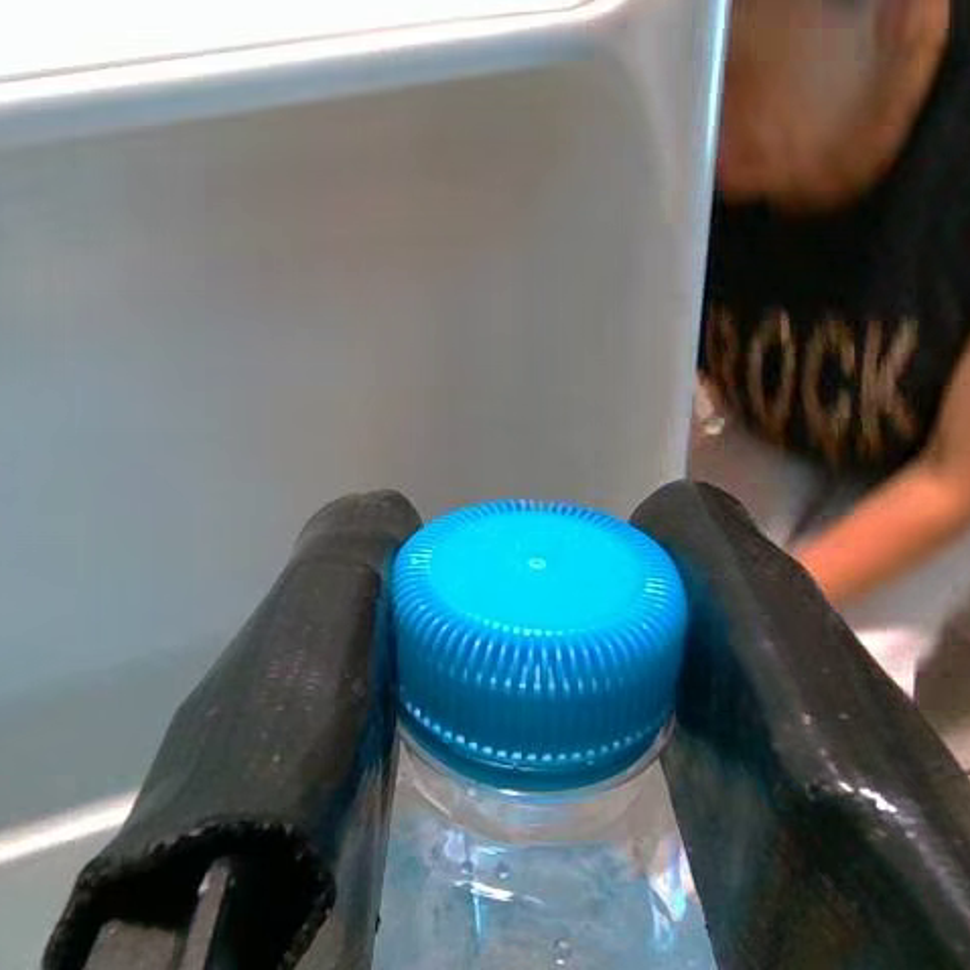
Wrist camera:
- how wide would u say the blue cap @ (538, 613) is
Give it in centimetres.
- Around 2.5 centimetres, I'd say.
